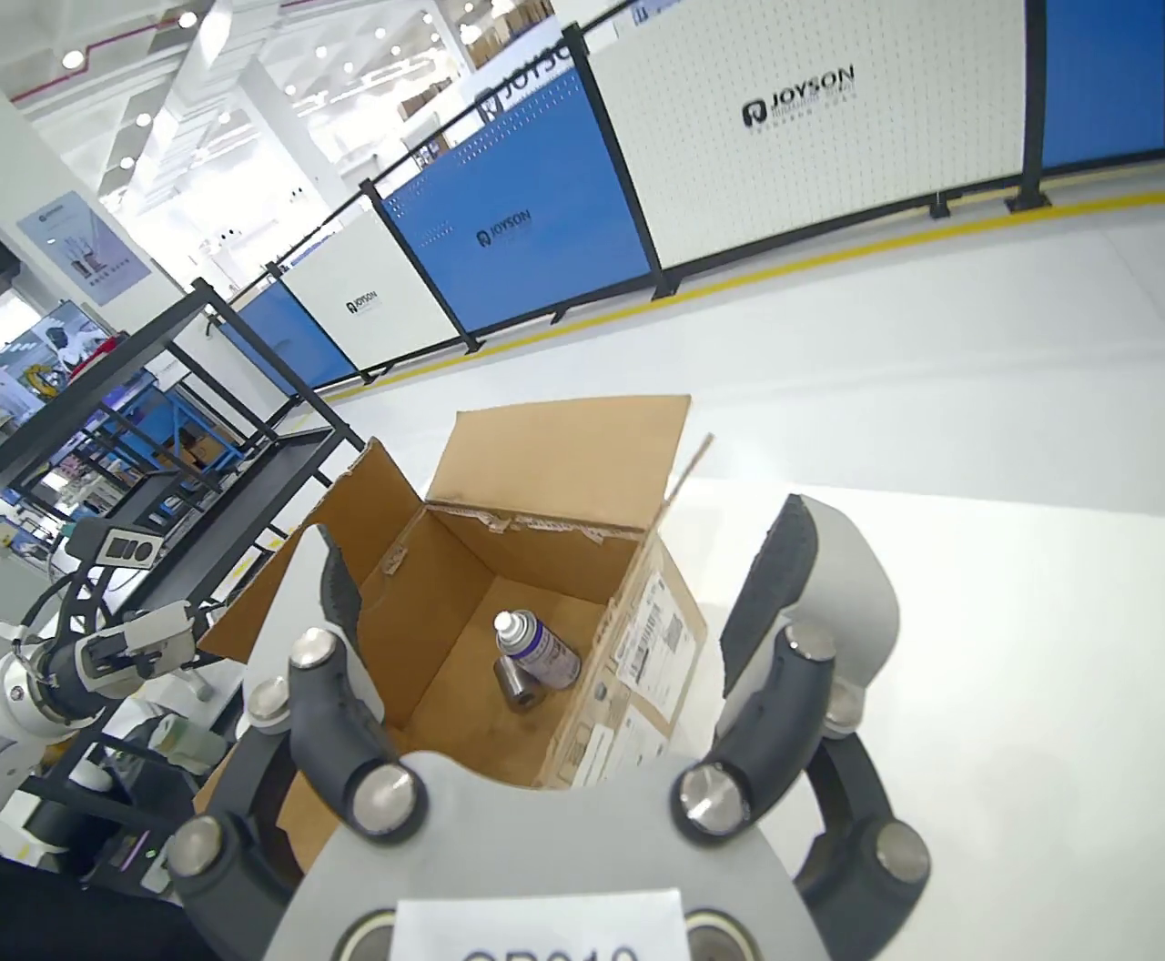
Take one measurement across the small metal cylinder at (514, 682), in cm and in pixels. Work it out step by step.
True span ≈ 5.8 cm
Endpoints: (496, 661), (534, 705)
Span in pixels = √((534 - 496)² + (705 - 661)²) = 58 px
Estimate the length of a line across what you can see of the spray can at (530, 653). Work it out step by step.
True span ≈ 4.0 cm
Endpoints: (520, 666), (550, 632)
Span in pixels = √((550 - 520)² + (666 - 632)²) = 45 px
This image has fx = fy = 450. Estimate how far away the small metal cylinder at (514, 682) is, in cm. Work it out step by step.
Distance = focal length · true span / span in pixels = 450 · 5.8 / 58 = 45.0 cm
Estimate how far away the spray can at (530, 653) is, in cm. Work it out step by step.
Distance = focal length · true span / span in pixels = 450 · 4.0 / 45 = 40.0 cm
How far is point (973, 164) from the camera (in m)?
1.46
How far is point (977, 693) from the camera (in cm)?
29.7
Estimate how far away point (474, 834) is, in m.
0.06
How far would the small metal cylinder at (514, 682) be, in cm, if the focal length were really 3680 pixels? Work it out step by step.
Distance = focal length · true span / span in pixels = 3680 · 5.8 / 58 = 368.0 cm
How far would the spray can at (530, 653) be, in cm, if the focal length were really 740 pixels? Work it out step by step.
Distance = focal length · true span / span in pixels = 740 · 4.0 / 45 = 65.8 cm
